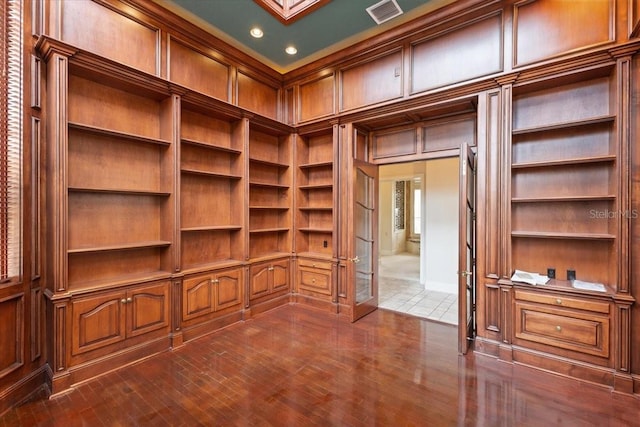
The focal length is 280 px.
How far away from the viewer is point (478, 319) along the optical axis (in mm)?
3131

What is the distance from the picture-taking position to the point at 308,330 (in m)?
3.70

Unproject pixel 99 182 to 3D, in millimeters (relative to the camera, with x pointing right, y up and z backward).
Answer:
(-2280, 321, -2898)

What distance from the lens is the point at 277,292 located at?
14.9 ft

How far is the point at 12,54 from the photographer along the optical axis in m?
2.35

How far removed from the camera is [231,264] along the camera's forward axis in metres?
3.85

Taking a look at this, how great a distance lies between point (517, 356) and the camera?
289 centimetres

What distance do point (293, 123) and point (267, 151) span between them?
2.12 feet

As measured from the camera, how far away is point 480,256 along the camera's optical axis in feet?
10.2

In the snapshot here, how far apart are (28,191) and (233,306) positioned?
2.47 m

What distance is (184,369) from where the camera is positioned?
110 inches

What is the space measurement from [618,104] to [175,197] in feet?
14.5

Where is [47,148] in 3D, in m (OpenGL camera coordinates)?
(-2.44, 0.58, -2.51)

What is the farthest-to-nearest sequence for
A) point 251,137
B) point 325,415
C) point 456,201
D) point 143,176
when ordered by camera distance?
point 456,201 > point 251,137 > point 143,176 > point 325,415

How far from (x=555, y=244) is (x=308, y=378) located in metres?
2.88

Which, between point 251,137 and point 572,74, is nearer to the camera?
point 572,74

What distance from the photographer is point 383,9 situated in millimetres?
3248

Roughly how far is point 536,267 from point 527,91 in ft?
6.25

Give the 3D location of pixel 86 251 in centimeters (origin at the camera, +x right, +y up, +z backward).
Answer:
(-221, -36, -265)

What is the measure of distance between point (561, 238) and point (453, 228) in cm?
252

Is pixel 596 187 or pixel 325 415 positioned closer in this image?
pixel 325 415

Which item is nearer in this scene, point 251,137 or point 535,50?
point 535,50

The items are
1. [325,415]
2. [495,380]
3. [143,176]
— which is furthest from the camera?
[143,176]
